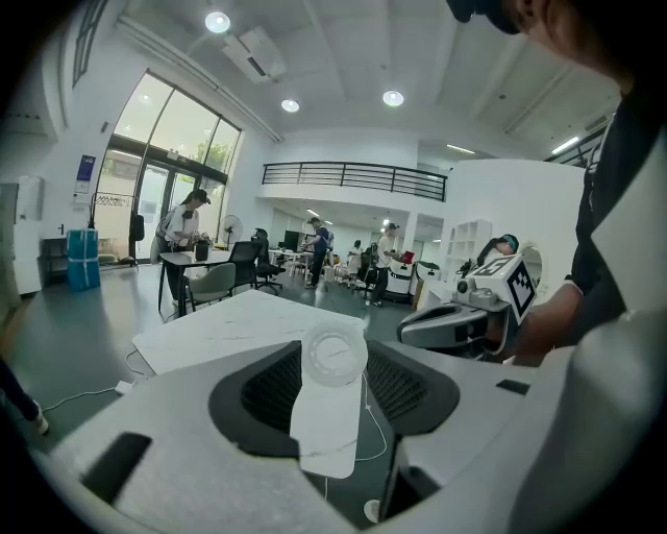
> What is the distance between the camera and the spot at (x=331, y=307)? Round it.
9 ft.
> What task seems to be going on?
Using hand-held grippers at a table
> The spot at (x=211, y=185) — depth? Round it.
12 ft.
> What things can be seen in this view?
A white table, gripper jaws, chairs, several people, a fan, glass doors, a railed balcony and ceiling lights.
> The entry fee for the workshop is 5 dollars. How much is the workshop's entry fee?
5 dollars
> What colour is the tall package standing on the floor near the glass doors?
Blue
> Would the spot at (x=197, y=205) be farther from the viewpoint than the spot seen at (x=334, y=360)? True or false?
True.
